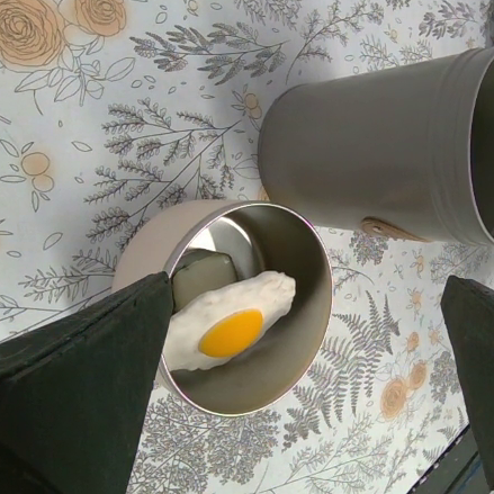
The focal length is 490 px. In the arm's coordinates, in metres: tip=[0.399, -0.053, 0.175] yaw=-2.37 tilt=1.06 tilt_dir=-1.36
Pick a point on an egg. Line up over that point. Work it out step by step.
Egg: at (223, 322)
Going straight down, the gripper lands at: (133, 257)
Gap right in the picture ≈ 0.042 m
Gap up in the picture ≈ -0.036 m
Picture right, in the arm's axes = (cos(yaw), sin(yaw)) = (cos(-2.37), sin(-2.37)) = (-0.717, -0.697)
Picture up, in the arm's axes = (-sin(yaw), cos(yaw)) = (0.697, -0.717)
Move = gap right × picture right + gap up × picture up = 0.042 × (-0.717, -0.697) + (-0.036) × (0.697, -0.717) = (-0.055, -0.003) m
New position = tip + move = (0.399, -0.053) + (-0.055, -0.003) = (0.344, -0.056) m
Length of the move = √((-0.055)² + (-0.003)²) = 0.055 m
Already lined up (within 0.02 m)? 0.055 ≥ 0.02, so no
